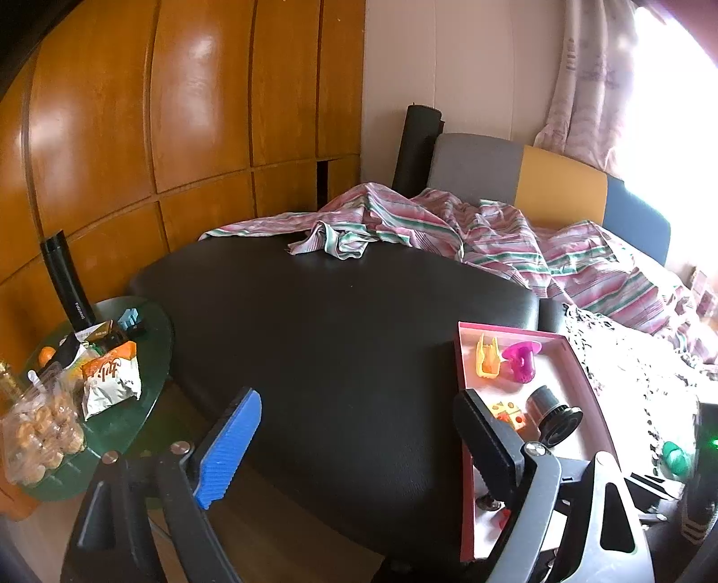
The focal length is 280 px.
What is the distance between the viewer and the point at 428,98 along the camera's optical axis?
1.042 m

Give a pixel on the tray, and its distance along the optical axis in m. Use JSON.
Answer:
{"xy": [579, 372], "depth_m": 0.285}

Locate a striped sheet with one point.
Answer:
(449, 224)

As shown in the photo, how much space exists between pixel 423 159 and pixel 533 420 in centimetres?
116.3

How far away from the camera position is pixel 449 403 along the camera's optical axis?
294mm

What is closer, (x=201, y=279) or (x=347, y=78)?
(x=201, y=279)

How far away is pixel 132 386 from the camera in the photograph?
0.852 feet

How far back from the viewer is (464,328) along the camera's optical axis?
0.362m

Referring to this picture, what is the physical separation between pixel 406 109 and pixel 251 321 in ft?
4.484

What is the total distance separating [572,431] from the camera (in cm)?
21.4

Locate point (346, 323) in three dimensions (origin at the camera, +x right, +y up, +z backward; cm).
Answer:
(-1.5, -1.4, -41.2)

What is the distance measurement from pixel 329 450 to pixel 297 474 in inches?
1.63

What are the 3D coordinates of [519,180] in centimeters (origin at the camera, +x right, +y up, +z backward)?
(62.7, 51.2, -83.5)

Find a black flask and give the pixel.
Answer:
(67, 278)

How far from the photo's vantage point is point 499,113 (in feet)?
2.970

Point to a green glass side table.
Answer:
(153, 359)

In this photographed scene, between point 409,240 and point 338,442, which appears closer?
point 338,442

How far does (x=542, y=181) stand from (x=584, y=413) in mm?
927

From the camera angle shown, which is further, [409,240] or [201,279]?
[409,240]

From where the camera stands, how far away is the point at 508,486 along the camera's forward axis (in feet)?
0.199

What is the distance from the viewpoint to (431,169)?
3.379 feet
